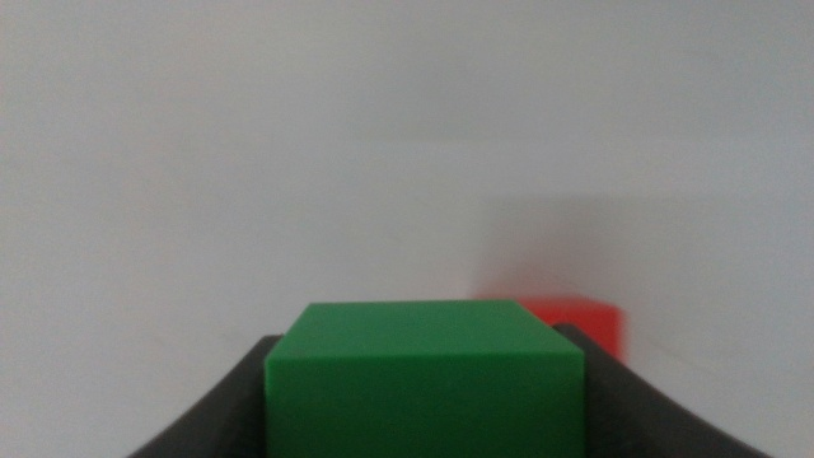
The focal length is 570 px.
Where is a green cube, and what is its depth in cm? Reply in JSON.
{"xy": [441, 379], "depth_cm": 9.7}
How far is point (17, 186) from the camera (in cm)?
26.1
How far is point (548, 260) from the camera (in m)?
0.255
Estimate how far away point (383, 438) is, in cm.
9.7
